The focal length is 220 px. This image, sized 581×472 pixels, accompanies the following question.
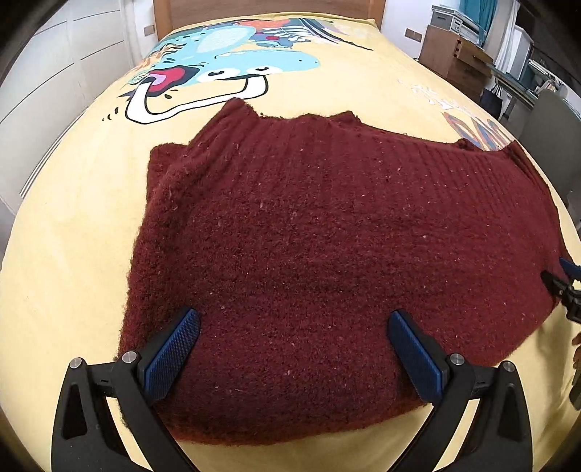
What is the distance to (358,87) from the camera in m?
0.29

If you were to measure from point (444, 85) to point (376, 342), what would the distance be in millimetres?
838

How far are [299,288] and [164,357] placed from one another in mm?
69

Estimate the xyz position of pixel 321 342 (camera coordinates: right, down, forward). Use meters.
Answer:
(0.014, 0.045, 0.096)

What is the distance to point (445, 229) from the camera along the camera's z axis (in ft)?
0.41

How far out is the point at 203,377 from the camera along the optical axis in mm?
83

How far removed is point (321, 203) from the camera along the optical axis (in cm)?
12.7

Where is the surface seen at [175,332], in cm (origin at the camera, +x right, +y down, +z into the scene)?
(-4.9, 3.7, 8.1)

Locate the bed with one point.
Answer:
[72,224]

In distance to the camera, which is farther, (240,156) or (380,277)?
(240,156)

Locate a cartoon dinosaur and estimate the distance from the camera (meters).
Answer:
(225, 72), 0.319 meters

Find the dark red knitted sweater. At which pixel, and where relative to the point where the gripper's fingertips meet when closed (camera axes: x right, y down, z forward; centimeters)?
(326, 247), offset (1.9, -3.4, -1.6)

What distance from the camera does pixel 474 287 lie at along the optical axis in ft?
0.36

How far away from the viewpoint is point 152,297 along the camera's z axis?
0.318ft

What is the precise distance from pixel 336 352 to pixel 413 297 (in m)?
0.05

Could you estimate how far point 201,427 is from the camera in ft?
0.24

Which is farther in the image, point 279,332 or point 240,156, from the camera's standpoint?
point 240,156

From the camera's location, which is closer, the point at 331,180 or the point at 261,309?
the point at 261,309

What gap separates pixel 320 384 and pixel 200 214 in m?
0.11

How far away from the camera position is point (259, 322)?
10.1cm
